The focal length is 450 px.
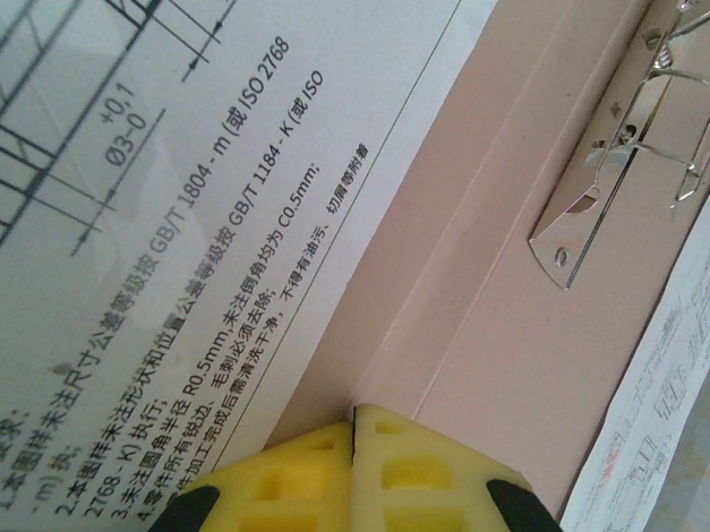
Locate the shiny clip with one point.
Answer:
(608, 165)

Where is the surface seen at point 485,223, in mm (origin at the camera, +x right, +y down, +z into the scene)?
(32, -11, 112)

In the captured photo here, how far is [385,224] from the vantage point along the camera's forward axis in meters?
0.090

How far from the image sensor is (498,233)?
116 mm

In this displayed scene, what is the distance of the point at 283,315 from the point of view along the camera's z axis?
77 millimetres

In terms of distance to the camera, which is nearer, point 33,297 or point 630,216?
point 33,297

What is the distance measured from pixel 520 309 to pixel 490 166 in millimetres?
47

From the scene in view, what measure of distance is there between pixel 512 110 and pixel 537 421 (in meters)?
0.111

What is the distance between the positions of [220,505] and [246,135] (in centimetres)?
5.3

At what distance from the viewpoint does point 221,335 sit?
0.066 metres

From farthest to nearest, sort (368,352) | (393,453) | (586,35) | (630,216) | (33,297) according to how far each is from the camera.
(630,216)
(586,35)
(368,352)
(393,453)
(33,297)

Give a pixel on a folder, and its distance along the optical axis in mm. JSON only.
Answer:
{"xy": [489, 312], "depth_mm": 123}

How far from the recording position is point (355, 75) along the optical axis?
0.231ft

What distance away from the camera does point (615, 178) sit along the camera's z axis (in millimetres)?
149

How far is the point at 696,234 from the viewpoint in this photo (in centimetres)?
22.6

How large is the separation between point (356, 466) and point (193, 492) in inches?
1.00

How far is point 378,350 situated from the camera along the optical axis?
0.099 metres

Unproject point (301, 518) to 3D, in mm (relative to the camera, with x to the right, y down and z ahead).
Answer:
(-7, 35, 61)

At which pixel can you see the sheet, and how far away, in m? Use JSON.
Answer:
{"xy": [161, 256], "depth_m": 0.058}

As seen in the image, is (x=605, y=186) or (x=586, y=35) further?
(x=605, y=186)
